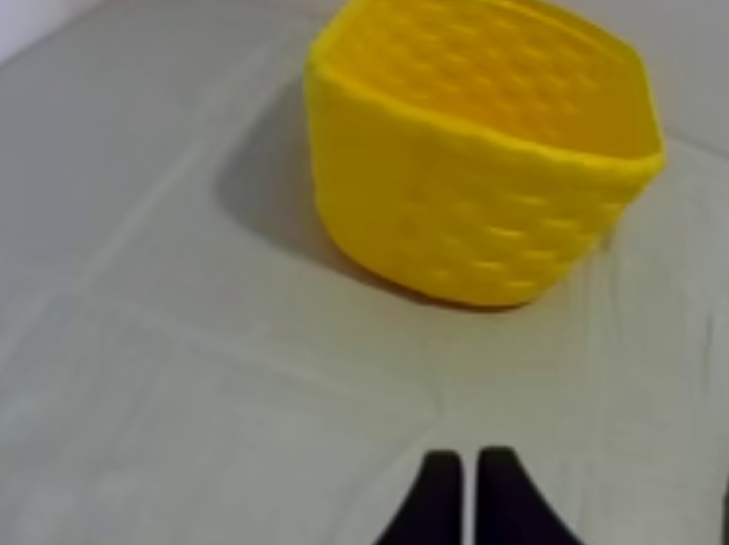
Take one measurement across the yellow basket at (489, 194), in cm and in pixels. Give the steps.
True size ≈ 17.5 cm
Opposite edges: (305, 76), (626, 204)
Size in pixels = √((626 − 305)² + (204 − 76)²) = 346 px
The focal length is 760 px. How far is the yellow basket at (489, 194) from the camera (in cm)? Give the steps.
Depth = focal length × true size / size in pixels = 760 × 17.5 / 346 = 38.4 cm
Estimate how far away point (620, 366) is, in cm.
43.6
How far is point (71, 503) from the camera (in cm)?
28.3
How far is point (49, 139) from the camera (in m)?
0.456
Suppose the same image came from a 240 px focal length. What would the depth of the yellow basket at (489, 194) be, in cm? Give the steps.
Depth = focal length × true size / size in pixels = 240 × 17.5 / 346 = 12.1 cm
